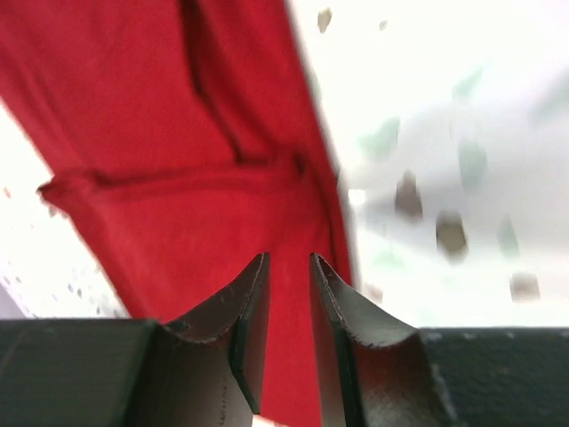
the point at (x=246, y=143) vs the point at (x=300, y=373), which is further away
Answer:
the point at (x=300, y=373)
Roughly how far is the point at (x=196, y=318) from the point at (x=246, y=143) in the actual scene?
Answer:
107 mm
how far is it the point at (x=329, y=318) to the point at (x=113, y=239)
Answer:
238 mm
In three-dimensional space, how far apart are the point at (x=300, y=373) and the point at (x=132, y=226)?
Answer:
154 mm
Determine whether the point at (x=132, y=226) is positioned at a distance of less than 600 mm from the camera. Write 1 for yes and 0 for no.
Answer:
1
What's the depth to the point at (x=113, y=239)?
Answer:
268 mm
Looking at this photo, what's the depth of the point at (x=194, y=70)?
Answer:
163 mm
